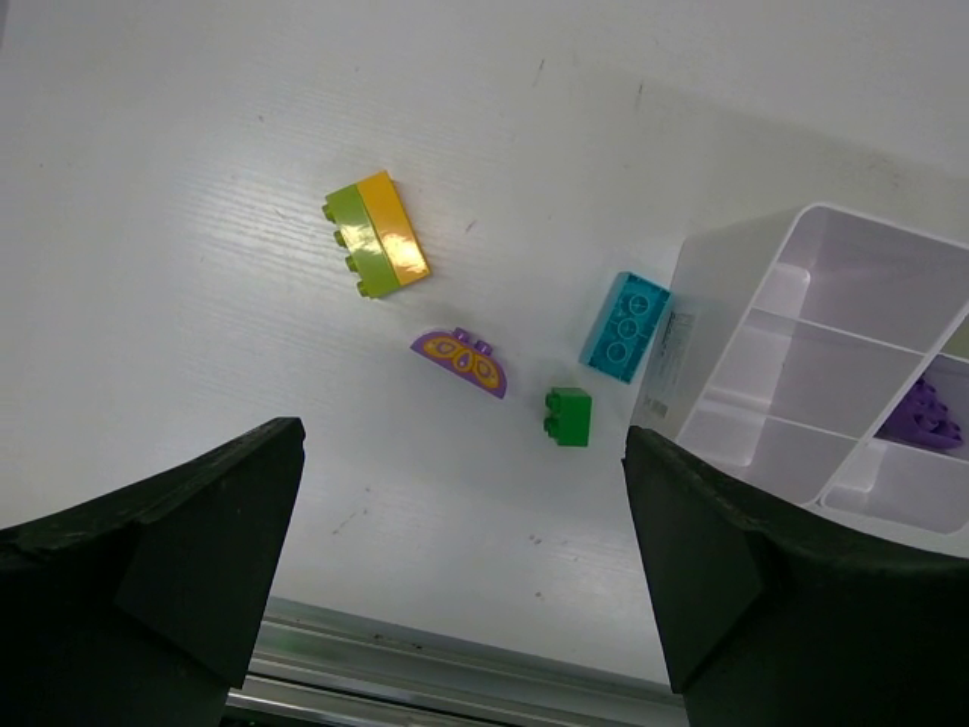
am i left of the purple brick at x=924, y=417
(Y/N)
Y
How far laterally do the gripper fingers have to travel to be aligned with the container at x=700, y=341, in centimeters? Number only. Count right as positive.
+12.1
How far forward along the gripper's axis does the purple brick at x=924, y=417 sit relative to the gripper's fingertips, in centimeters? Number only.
12.3
